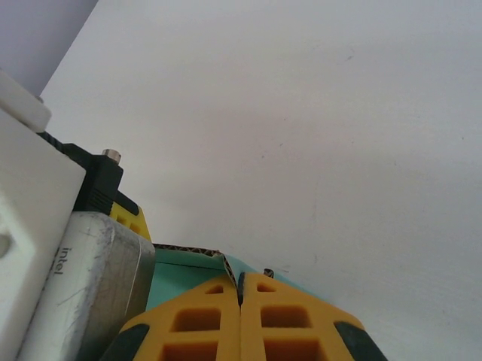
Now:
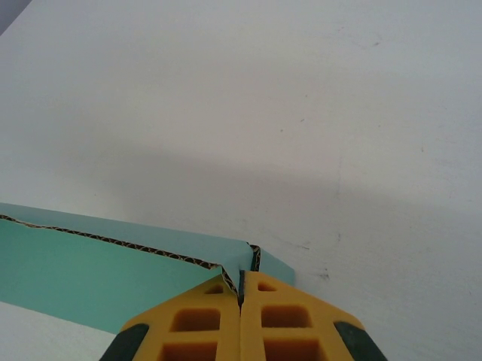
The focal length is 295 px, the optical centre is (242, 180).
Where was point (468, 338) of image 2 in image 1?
[441, 358]
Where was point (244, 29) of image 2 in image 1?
[229, 61]
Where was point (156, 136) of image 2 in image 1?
[157, 173]
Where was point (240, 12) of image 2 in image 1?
[226, 44]
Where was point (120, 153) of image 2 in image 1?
[130, 191]
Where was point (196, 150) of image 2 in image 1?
[190, 183]
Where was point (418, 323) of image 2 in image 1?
[391, 343]
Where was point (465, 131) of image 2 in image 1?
[439, 139]
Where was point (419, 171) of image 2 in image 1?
[393, 186]
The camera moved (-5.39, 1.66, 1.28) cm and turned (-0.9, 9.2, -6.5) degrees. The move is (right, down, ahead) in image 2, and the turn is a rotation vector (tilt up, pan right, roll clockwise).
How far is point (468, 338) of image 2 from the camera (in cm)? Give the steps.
Match in image 1: (441, 358)
Lens distortion: small
Without the rotation = (441, 358) rotated by (0.9, -9.2, 6.5) degrees = (359, 354)
Shift in x = 359 - 468 = -109 px
Pixels from centre = 359 - 242 = 117 px
Depth = (focal length × move right - pixels from centre × move ahead) / shift = (295 × (-5.39) - 117 × 1.28) / (-109) = (-1590.05 - 149.76) / (-109) = -1739.81 / (-109) = 16.0 cm
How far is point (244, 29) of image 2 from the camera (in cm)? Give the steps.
Match in image 1: (229, 61)
Lens distortion: small
Without the rotation = (229, 61) rotated by (0.9, -9.2, 6.5) degrees = (195, 50)
Shift in x = 195 - 244 = -49 px
Pixels from centre = 195 - 242 = -47 px
Depth = (focal length × move right - pixels from centre × move ahead) / shift = (295 × (-5.39) - (-47) × 1.28) / (-49) = (-1590.05 - (-60.16)) / (-49) = -1529.89 / (-49) = 31.2 cm
